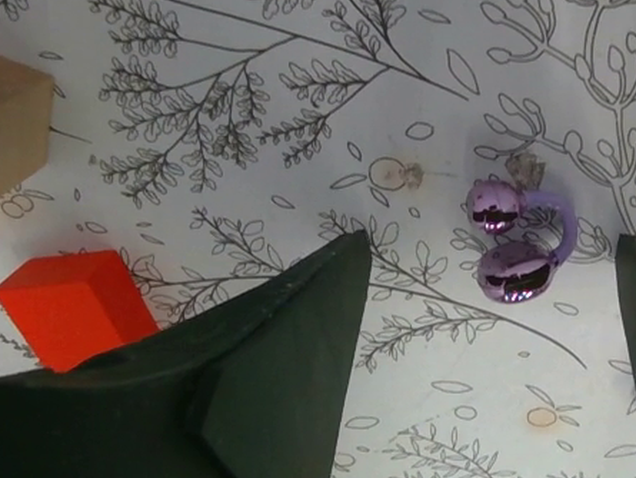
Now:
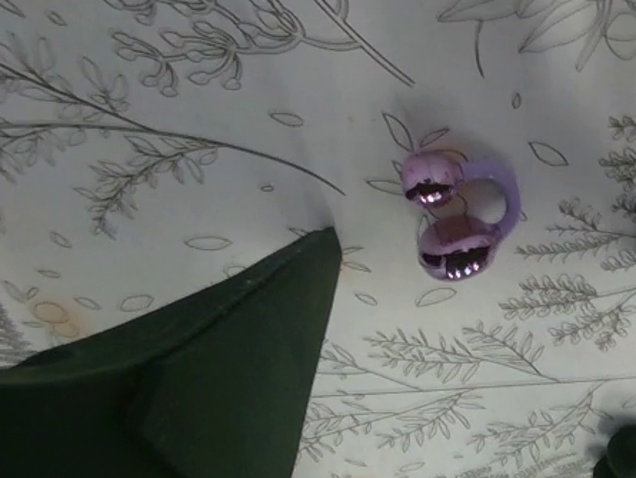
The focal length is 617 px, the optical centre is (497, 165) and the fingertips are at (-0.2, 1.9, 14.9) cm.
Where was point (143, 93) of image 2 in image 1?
[456, 273]
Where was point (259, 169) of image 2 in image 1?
[524, 340]
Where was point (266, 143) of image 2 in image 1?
[540, 324]
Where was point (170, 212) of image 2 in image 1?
[432, 360]
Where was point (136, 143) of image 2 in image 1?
[431, 307]
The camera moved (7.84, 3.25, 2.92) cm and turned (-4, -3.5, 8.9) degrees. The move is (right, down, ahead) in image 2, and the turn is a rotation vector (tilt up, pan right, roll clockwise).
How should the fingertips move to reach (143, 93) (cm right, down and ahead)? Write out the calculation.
Same point in image 1: (456, 273)
Lens distortion: small
With the camera's turn undone = (456, 273) rotated by (4, 3.5, -8.9) degrees = (508, 231)
Shift in x = 508 − 143 = 365 px
Pixels from centre = 508 − 497 = 11 px
Depth = (focal length × move right − pixels from centre × move ahead) / shift = (617 × 7.84 − 11 × 2.92) / 365 = (4837.28 − 32.12) / 365 = 4805.16 / 365 = 13.2 cm
Right of the camera = (x − centre x) × depth / focal length = (143 − 497) × 13.2 / 617 = -7.6 cm
Down from the camera = (y − centre y) × depth / focal length = (93 − 165) × 13.2 / 617 = -1.5 cm
From the fingertips = (right, down, depth) − fingertips = (-7.6, -1.5, 13.2) − (-0.2, 1.9, 14.9) = (-7.4, -3.4, -1.7) cm
Between the fingers? no
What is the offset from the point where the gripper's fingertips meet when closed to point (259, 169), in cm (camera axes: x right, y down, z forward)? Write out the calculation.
Same point in image 1: (524, 340)
Lens distortion: small
With the camera's turn undone = (524, 340) rotated by (4, 3.5, -8.9) degrees = (584, 286)
Shift in x = 584 − 259 = 325 px
Pixels from centre = 584 − 497 = 87 px
Depth = (focal length × move right − pixels from centre × move ahead) / shift = (617 × 7.84 − 87 × 2.92) / 325 = (4837.28 − 254.04) / 325 = 4583.24 / 325 = 14.1 cm
Right of the camera = (x − centre x) × depth / focal length = (259 − 497) × 14.1 / 617 = -5.4 cm
Down from the camera = (y − centre y) × depth / focal length = (169 − 165) × 14.1 / 617 = 0.1 cm
From the fingertips = (right, down, depth) − fingertips = (-5.4, 0.1, 14.1) − (-0.2, 1.9, 14.9) = (-5.2, -1.8, -0.8) cm
Between the fingers? no
